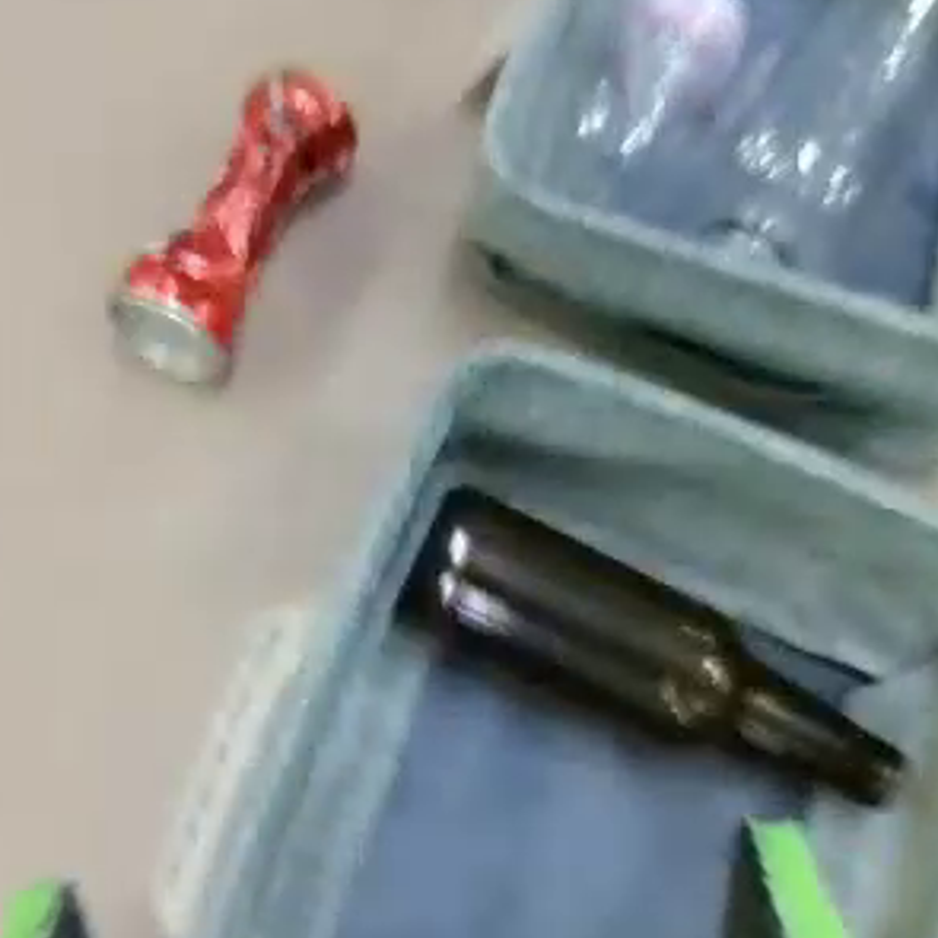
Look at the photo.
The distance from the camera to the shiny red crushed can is 0.402 m.
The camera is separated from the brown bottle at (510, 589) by 0.375 m.
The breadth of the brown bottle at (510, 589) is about 0.045 m.
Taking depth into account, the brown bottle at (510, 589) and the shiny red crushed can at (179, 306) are 0.154 m apart.
